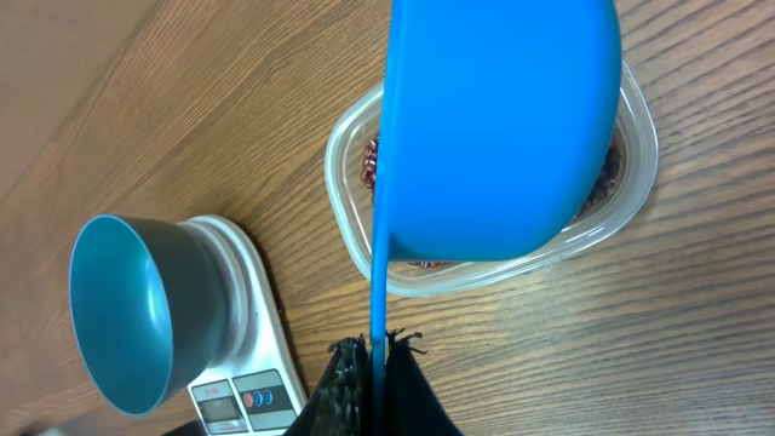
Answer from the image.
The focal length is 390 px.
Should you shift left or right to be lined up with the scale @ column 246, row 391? left
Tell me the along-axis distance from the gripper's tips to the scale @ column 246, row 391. 7.6 inches
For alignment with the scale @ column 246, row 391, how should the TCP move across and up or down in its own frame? left: 5.2 inches, down: 9.2 inches
